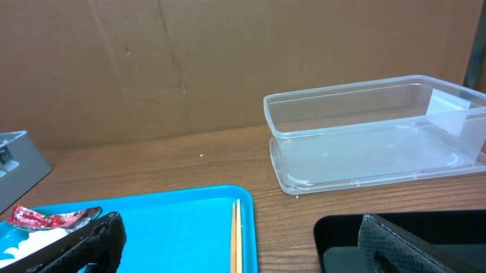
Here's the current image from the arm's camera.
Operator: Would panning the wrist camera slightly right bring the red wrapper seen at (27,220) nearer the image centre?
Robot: no
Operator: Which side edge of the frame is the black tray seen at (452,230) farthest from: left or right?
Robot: left
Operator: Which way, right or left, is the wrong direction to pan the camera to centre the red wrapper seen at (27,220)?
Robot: right
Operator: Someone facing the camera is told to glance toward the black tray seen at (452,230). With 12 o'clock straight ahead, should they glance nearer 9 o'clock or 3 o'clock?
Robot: 9 o'clock
